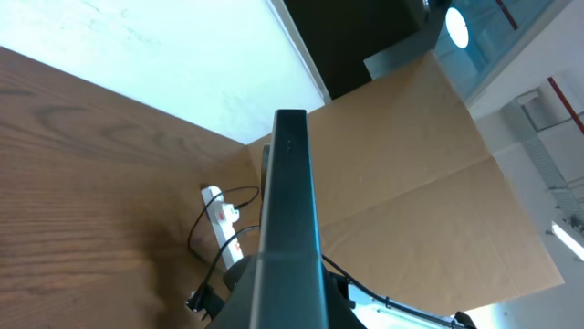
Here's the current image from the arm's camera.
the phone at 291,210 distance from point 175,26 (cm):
52.9
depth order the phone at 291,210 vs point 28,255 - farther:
point 28,255
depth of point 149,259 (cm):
50.2
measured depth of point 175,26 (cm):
50.3
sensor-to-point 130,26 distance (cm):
47.0
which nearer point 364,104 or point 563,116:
point 364,104
